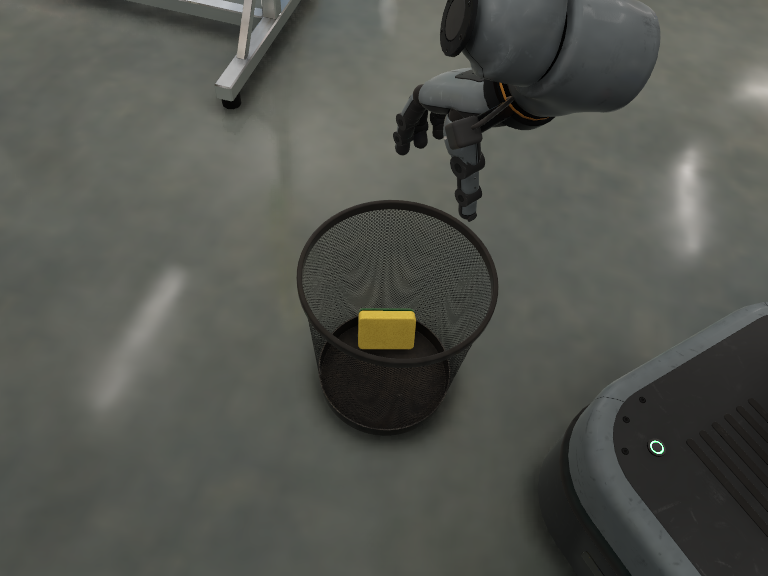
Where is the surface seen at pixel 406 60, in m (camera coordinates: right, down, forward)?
(0.057, -0.580, 1.513)

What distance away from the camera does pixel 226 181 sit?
1.230 meters

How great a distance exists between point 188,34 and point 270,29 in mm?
238

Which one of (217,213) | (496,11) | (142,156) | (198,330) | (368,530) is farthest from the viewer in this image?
(142,156)

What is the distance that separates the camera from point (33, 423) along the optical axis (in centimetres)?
91.3

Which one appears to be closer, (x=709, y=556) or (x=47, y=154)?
(x=709, y=556)

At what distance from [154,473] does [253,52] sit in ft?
3.149

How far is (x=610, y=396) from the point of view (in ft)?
2.400

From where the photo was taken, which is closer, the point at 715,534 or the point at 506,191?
the point at 715,534

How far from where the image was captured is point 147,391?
3.133 feet

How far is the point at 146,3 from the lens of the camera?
1.516m

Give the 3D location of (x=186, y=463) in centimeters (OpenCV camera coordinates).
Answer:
(-29.7, 26.4, 89.4)

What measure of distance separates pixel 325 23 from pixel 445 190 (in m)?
0.661

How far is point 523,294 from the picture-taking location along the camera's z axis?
1116 millimetres

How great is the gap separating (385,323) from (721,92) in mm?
1165

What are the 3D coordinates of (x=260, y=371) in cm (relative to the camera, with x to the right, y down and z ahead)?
(-20.6, 13.9, 98.9)

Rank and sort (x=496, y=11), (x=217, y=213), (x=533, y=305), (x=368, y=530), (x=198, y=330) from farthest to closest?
(x=217, y=213)
(x=533, y=305)
(x=198, y=330)
(x=368, y=530)
(x=496, y=11)

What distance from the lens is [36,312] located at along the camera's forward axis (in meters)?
1.024

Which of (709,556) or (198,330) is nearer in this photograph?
(709,556)

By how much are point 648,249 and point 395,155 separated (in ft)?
1.848

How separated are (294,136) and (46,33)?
72.2cm

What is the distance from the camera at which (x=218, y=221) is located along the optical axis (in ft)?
3.830

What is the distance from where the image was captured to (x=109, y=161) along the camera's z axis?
1.241m
